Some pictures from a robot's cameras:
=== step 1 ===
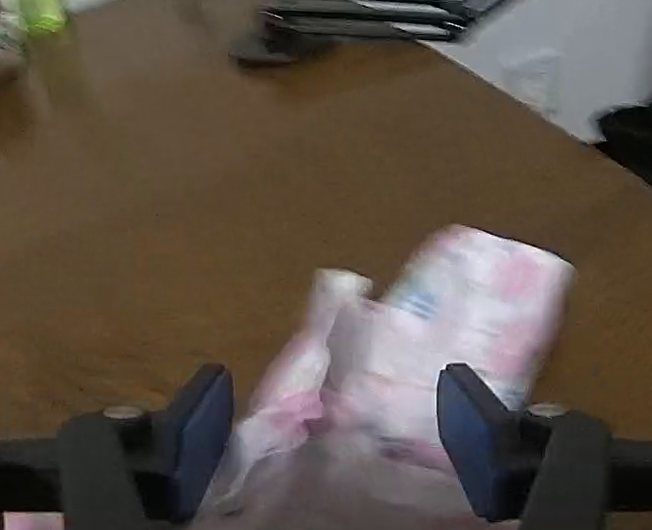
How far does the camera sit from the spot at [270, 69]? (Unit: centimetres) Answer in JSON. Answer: {"estimate_cm": 37.4}
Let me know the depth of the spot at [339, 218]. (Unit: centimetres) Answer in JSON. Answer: {"estimate_cm": 25.8}
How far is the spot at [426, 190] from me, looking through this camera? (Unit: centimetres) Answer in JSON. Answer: {"estimate_cm": 26.2}
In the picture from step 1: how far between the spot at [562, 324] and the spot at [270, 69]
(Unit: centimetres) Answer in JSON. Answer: {"estimate_cm": 23.2}
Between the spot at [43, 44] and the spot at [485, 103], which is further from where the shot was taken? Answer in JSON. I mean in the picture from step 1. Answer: {"estimate": "spot at [43, 44]"}
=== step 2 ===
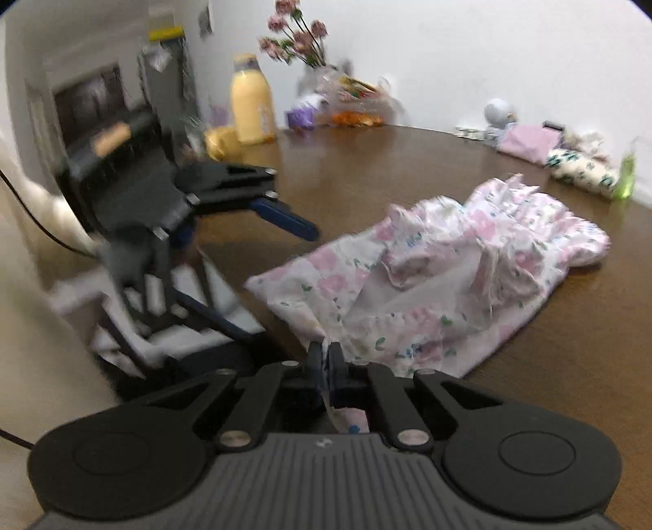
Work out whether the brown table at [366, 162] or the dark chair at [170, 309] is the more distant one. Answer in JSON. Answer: {"estimate": "brown table"}
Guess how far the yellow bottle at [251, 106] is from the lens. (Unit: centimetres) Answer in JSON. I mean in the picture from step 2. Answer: {"estimate_cm": 82.9}
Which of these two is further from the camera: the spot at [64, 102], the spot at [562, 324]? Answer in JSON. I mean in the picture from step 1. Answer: {"estimate": "spot at [64, 102]"}
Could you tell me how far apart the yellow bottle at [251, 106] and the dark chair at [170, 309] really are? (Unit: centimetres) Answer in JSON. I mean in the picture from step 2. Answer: {"estimate_cm": 88.3}
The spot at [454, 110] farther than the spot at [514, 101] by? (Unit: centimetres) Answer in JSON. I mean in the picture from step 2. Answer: {"estimate_cm": 16.7}
